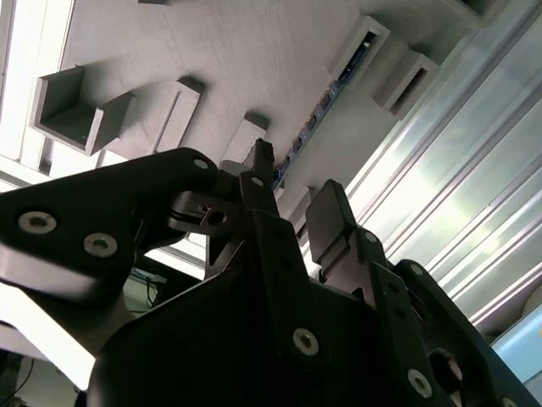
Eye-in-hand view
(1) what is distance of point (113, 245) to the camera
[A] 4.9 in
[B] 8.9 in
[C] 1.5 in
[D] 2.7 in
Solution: [D] 2.7 in
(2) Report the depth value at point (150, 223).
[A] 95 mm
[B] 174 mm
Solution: [A] 95 mm
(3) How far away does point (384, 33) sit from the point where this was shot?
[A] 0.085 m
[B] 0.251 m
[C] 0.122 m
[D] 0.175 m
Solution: [D] 0.175 m
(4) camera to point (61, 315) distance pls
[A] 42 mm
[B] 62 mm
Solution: [B] 62 mm
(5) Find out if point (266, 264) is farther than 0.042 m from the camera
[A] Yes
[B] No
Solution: [A] Yes
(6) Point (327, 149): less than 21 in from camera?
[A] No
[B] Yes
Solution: [B] Yes
